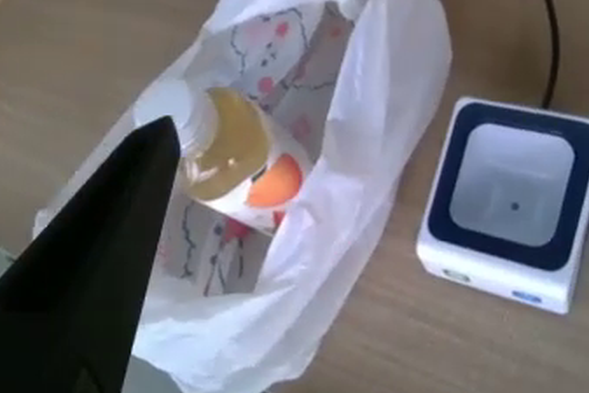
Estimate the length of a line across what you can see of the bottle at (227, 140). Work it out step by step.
Physical size ≈ 6.4 cm
Endpoints: (196, 199), (249, 101)
Size in the image = √((249 - 196)² + (199 - 101)²) = 111 px
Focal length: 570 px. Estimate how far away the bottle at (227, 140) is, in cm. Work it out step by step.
Depth = focal length × physical size / size in the image = 570 × 6.4 / 111 = 32.9 cm
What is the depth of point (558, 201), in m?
0.326
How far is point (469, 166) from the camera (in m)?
0.349
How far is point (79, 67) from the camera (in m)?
0.592
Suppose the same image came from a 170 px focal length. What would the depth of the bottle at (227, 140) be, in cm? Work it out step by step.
Depth = focal length × physical size / size in the image = 170 × 6.4 / 111 = 9.8 cm
